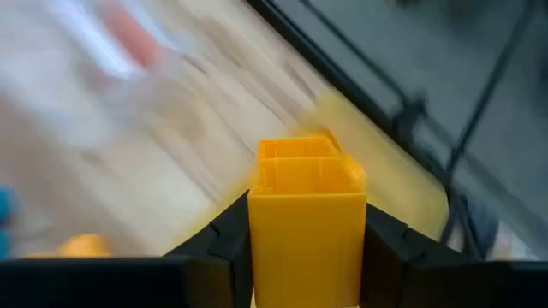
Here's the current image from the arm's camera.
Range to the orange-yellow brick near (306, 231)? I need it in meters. 0.074
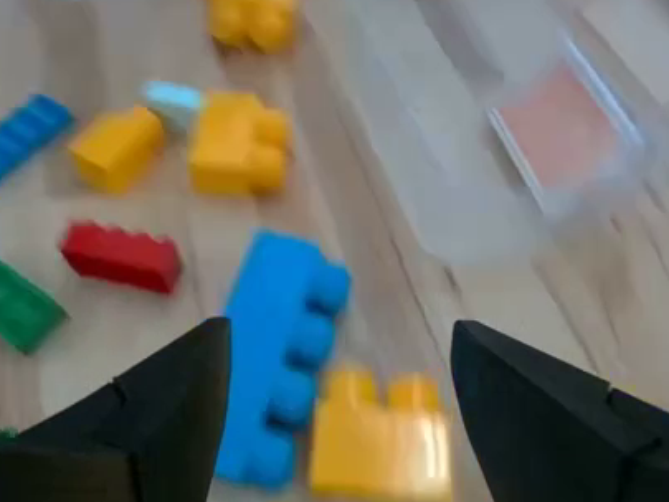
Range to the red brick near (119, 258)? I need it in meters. 0.287
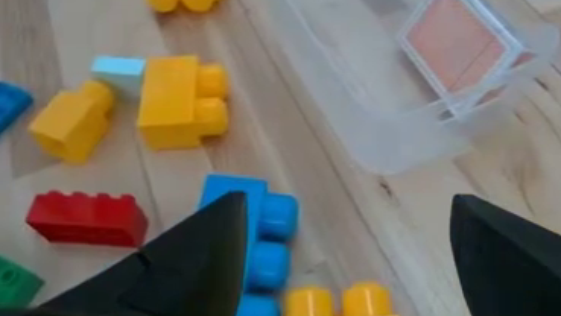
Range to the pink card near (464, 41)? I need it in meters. 0.334
